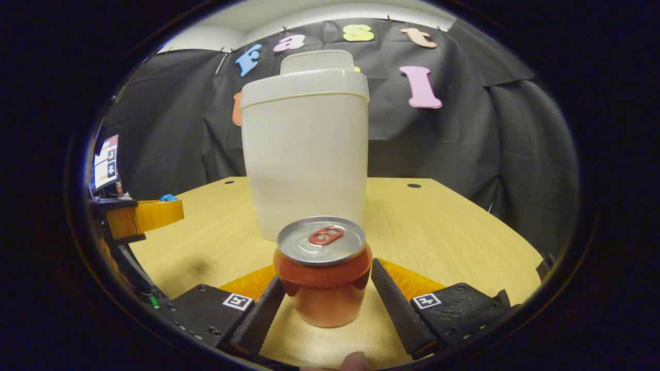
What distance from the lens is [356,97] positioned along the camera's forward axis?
0.183 meters

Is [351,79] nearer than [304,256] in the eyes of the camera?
No

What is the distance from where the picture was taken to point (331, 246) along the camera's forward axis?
100 millimetres

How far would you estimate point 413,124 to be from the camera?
0.627m

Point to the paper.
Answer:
[168,197]

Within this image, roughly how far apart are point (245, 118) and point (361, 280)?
0.262 meters

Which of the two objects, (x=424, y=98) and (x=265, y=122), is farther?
(x=424, y=98)

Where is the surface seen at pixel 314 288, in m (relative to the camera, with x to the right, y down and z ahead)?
(-0.011, 0.069, 0.085)

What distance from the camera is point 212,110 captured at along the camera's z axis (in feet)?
2.704

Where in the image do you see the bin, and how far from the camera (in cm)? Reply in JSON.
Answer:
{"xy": [307, 155], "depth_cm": 21.2}

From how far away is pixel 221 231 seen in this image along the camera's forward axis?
0.935ft

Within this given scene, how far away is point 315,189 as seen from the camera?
23.1 centimetres

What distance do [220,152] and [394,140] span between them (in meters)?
1.083

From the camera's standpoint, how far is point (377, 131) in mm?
686

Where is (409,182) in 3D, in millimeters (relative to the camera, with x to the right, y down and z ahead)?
(322, -40, 635)

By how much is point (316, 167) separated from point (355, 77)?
156 millimetres

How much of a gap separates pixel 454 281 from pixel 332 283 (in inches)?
6.94

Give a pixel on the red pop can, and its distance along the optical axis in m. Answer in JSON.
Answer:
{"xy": [323, 278], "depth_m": 0.085}

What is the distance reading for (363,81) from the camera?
0.179 meters

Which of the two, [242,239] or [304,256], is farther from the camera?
[242,239]
